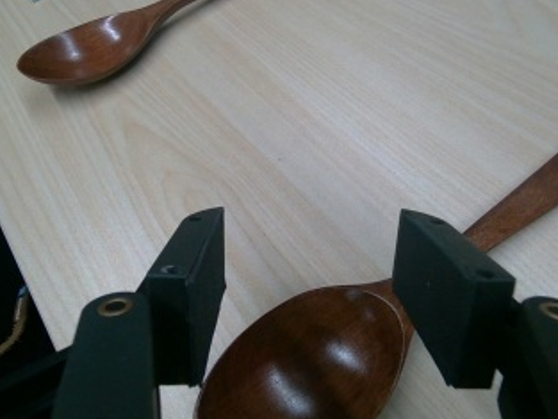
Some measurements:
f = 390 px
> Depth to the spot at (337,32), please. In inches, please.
Estimated at 7.5 inches.
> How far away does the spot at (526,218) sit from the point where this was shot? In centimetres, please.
The depth is 12.9 centimetres.
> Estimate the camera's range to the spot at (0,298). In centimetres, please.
Maybe 23.9 centimetres.
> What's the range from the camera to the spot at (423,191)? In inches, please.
About 5.8 inches from the camera.
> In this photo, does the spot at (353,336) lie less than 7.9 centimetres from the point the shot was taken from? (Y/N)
N
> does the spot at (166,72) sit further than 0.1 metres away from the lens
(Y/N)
Y
